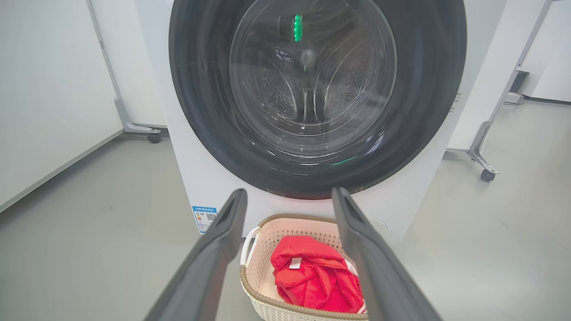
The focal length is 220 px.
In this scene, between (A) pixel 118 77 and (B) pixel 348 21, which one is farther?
(A) pixel 118 77

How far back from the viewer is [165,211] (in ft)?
2.230

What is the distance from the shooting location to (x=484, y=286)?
0.600m

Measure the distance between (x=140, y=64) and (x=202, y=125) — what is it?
0.748 m

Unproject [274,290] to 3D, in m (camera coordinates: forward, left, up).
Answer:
(0.489, 0.029, -0.274)

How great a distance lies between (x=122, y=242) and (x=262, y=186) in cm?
42.5

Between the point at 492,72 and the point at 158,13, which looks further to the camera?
the point at 492,72

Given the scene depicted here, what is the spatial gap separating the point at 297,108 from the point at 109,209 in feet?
2.142

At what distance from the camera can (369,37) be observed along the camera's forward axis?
360mm

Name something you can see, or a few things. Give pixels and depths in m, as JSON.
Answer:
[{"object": "white washing machine", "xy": [192, 178], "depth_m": 0.539}]

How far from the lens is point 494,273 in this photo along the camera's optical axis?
25.36 inches

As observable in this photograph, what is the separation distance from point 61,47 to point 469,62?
1.216 meters

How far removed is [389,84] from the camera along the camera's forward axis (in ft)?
1.253

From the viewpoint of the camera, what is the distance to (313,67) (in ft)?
1.389

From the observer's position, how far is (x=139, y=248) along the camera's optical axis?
0.561 m

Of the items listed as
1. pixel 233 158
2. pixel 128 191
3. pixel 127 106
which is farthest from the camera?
pixel 127 106

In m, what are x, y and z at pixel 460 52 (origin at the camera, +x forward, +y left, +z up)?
(0.315, -0.260, 0.177)

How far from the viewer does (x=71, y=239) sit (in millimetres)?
547
